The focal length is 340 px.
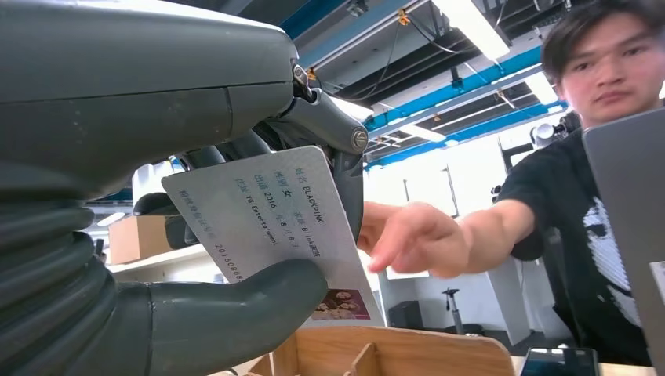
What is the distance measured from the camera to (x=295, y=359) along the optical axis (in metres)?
0.299
